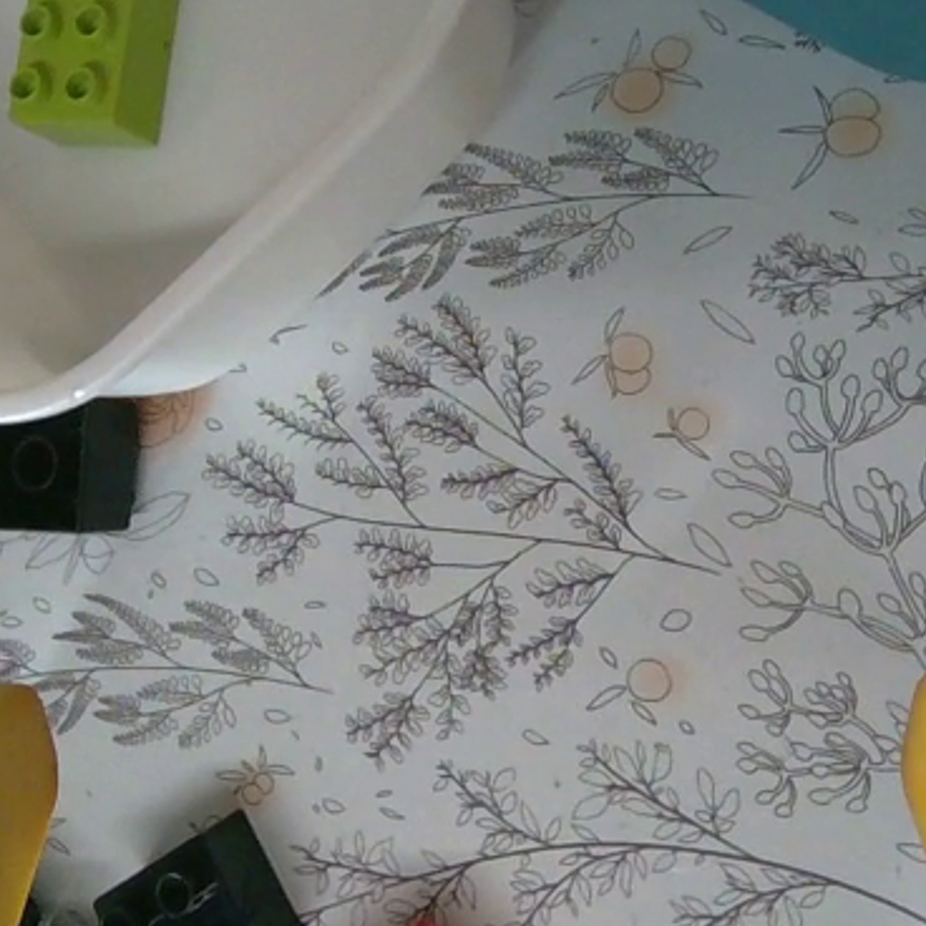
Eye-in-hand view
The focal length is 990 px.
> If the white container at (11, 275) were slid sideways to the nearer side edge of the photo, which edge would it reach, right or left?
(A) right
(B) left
B
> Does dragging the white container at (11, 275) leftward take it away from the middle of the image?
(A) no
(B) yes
B
